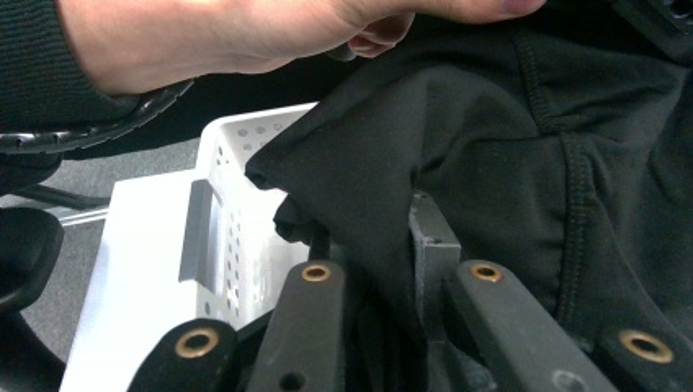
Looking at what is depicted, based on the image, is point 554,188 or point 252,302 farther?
point 252,302

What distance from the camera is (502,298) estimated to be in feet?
0.21

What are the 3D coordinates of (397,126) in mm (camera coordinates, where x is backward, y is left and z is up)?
(-104, -15, 20)

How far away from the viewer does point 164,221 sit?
1.088 feet

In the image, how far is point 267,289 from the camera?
0.28 meters

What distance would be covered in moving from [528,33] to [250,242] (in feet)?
0.81

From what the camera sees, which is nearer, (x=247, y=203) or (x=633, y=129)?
(x=633, y=129)

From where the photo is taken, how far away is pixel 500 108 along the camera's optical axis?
0.13m

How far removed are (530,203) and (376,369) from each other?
0.310 ft

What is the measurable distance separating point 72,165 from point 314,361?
1.63m

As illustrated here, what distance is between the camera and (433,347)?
73mm

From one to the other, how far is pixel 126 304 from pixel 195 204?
0.12 m

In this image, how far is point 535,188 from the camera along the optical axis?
5.24 inches

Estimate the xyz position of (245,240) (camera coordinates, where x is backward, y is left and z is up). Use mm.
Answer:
(-299, 84, -38)

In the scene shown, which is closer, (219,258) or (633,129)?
(633,129)

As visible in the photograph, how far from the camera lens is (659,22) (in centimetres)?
9.2

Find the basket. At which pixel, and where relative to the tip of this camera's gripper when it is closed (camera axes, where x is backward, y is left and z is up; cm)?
(232, 221), offset (-17.2, 9.9, -1.4)

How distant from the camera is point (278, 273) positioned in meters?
0.28
